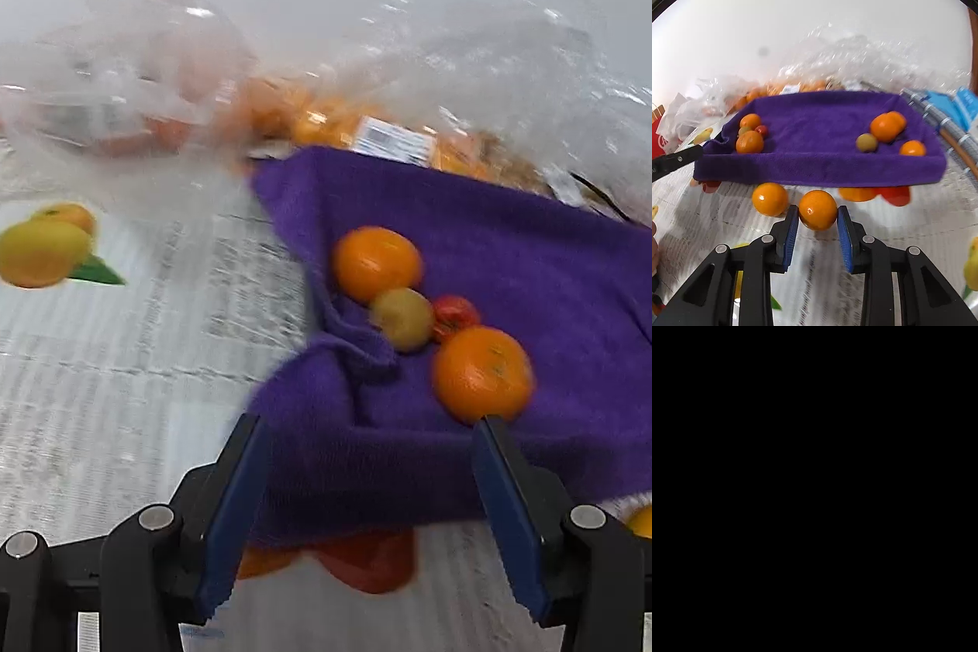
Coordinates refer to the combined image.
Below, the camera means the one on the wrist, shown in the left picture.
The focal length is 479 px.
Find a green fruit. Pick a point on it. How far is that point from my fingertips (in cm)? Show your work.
Where the fingertips would meet: at (371, 427), depth ≈ 13.1 cm
Green fruit: at (403, 317), depth ≈ 19.9 cm
Ahead = object depth - fingertip depth = 19.9 - 13.1 = 6.8 cm
Right of the fingertips ≈ 1.3 cm
Down from the fingertips ≈ -2.9 cm
Distance = sqrt(ahead^2 + right^2 + down^2) = sqrt(6.8^2 + 1.3^2 + (-2.9)^2) = 7.5 cm
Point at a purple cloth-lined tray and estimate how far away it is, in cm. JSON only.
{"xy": [543, 262], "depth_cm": 32.0}
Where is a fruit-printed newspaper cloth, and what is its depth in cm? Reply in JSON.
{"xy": [15, 371], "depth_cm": 14.6}
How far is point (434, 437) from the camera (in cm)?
13.9
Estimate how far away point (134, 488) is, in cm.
13.3
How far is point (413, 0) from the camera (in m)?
0.370
